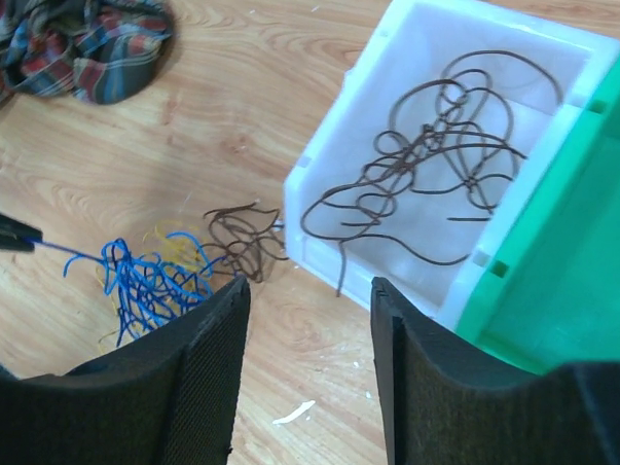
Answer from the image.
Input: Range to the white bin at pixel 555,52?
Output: Approximately 21.9 cm
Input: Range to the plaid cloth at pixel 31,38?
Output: Approximately 44.2 cm
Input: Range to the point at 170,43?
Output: Approximately 43.6 cm
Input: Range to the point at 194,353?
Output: Approximately 8.7 cm
